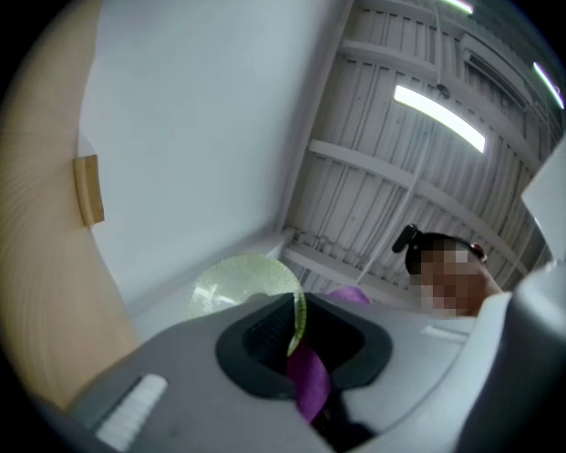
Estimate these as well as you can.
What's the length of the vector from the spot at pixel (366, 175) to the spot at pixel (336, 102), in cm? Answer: 106 centimeters.
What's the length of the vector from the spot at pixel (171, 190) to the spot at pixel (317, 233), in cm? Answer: 183 centimeters.
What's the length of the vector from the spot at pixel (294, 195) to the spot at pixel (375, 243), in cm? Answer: 132 centimeters.
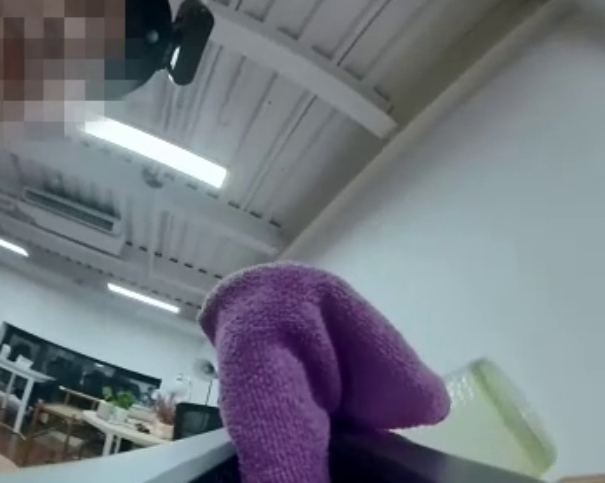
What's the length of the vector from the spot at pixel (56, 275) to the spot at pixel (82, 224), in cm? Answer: 161 centimeters.
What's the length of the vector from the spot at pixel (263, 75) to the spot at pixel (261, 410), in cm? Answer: 196 centimeters.
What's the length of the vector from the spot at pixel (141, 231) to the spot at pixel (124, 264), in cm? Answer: 79 centimeters.
